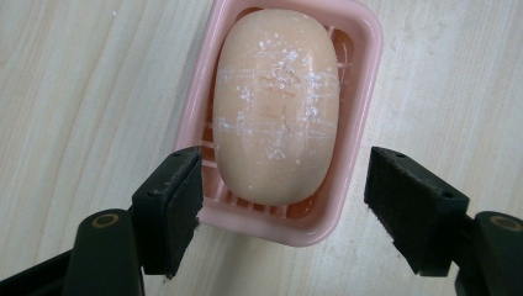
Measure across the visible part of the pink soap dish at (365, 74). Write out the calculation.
True span ~ 8.4 cm
Opposite edges: (188, 89), (362, 133)
Span in pixels = sqrt((362 - 188)**2 + (133 - 89)**2) = 179 px
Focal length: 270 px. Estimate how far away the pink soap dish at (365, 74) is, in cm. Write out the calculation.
Depth = focal length * true span / span in pixels = 270 * 8.4 / 179 = 12.7 cm
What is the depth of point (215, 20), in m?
0.13
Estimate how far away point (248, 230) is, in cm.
12.6
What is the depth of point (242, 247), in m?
0.16
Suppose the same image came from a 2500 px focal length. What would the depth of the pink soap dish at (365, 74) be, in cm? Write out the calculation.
Depth = focal length * true span / span in pixels = 2500 * 8.4 / 179 = 117.3 cm
